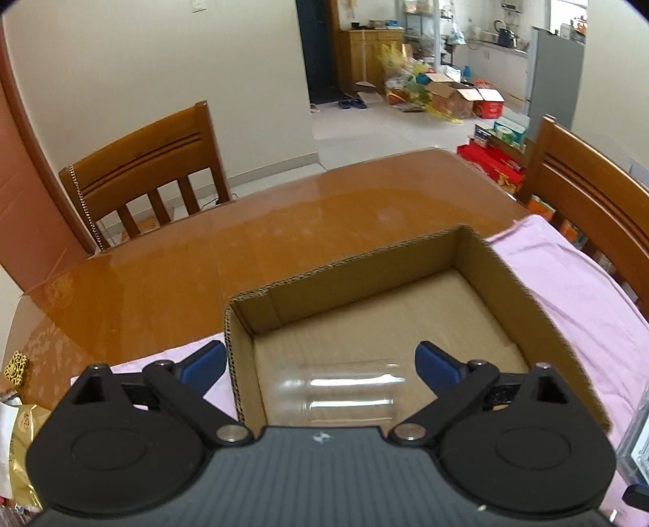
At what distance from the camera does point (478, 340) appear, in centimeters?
around 26.2 centimeters
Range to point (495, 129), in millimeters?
around 1451 millimeters
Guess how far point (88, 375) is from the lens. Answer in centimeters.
around 7.2 centimeters
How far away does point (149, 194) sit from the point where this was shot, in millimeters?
around 625 millimeters
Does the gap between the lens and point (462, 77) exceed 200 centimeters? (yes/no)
yes
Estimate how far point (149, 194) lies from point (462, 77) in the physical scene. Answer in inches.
around 172.8 inches
